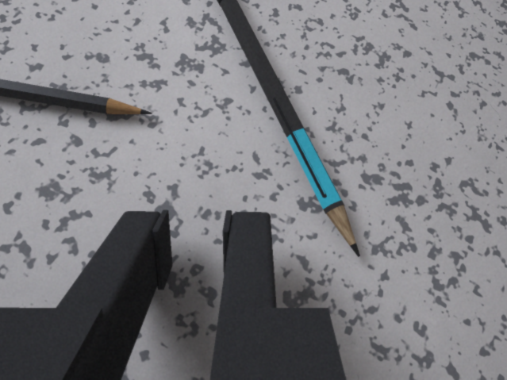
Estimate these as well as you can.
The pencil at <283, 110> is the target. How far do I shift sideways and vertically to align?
3.2 cm to the right, then 3.7 cm up

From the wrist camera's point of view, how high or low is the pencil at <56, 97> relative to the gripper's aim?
4.4 cm up

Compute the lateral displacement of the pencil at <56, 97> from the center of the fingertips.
5.9 cm to the left

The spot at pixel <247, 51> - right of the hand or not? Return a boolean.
True

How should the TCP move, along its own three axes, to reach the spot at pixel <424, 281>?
8.7 cm to the right, then 2.5 cm down, then 0.8 cm forward

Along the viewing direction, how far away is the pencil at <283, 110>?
About 16.7 cm

